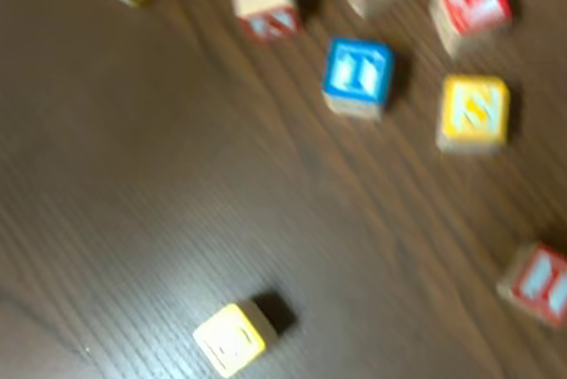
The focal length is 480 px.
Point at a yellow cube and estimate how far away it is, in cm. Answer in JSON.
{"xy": [236, 333], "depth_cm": 25.5}
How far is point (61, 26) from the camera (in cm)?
30.0
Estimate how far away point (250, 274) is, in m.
0.287
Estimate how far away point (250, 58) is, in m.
0.287
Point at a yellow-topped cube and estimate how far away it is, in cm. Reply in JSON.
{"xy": [477, 98], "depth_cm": 24.4}
